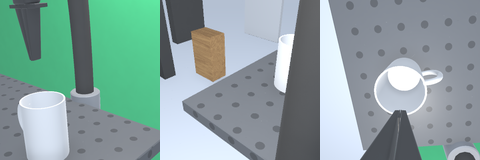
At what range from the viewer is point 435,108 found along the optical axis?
1.089 ft

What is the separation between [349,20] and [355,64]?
98 millimetres

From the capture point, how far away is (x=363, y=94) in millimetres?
337

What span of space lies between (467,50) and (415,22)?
13.4 cm

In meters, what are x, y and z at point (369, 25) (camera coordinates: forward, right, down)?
(0.289, -0.066, -0.119)

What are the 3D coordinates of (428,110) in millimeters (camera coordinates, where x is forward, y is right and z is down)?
(335, 76, 81)

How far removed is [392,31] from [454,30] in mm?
137

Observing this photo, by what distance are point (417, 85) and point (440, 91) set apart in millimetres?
62

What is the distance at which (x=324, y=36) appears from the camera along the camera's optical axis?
3.292ft

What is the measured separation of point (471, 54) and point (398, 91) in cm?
19.0

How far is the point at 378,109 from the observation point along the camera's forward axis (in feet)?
1.133

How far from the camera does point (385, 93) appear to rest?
10.11 inches

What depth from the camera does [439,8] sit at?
10.54 inches

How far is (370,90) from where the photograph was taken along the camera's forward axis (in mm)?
332

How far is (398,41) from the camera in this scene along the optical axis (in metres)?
0.293

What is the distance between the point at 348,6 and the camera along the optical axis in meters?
0.283

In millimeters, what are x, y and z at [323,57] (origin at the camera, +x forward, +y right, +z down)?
(1048, -590, -176)
